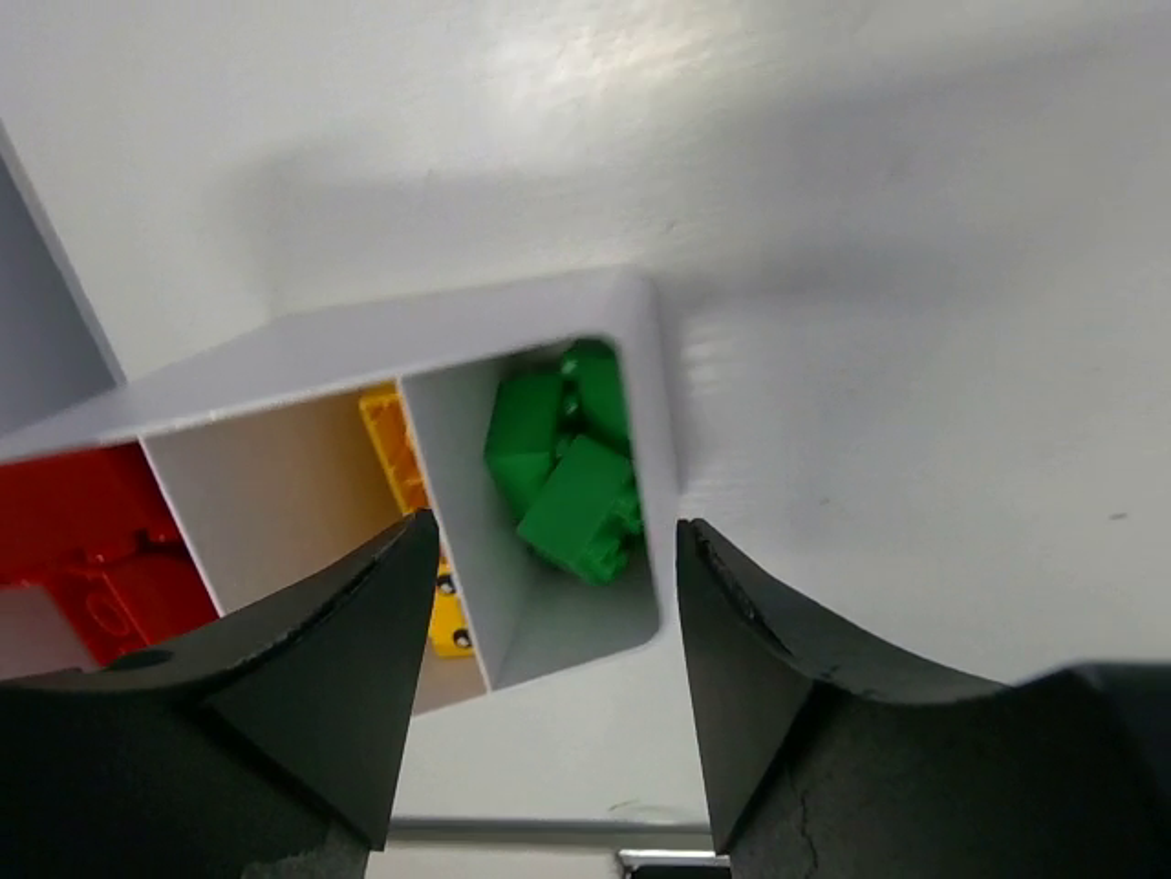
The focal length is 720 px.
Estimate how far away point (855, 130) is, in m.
0.20
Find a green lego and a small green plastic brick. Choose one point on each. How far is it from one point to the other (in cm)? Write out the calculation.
Green lego: pixel (591, 370), depth ≈ 20.2 cm
Small green plastic brick: pixel (582, 520), depth ≈ 19.0 cm
Difference across the image ≈ 4.1 cm
Depth difference = 20.2 - 19.0 = 1.2 cm
Total distance = sqrt(difference across the image^2 + depth difference^2) = sqrt(4.1^2 + 1.2^2) = 4.3 cm
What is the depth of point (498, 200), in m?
0.23
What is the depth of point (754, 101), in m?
0.20
